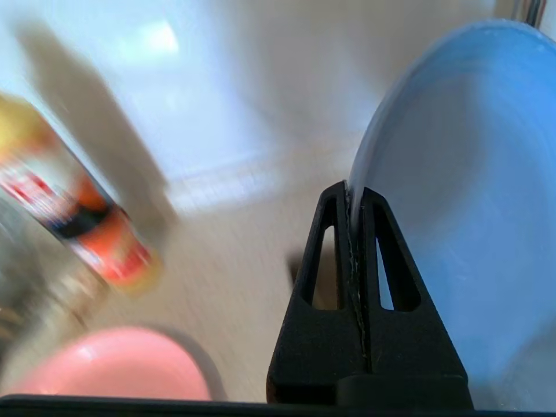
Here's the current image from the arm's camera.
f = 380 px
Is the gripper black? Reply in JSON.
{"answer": "yes"}
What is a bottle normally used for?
Holding liquids
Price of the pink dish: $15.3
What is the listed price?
$15.3
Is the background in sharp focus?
No, the background is quite blurry.
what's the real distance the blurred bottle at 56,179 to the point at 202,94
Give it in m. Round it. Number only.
0.15
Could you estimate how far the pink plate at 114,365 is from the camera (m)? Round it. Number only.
0.35
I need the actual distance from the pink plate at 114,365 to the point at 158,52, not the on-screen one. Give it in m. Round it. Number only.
0.28
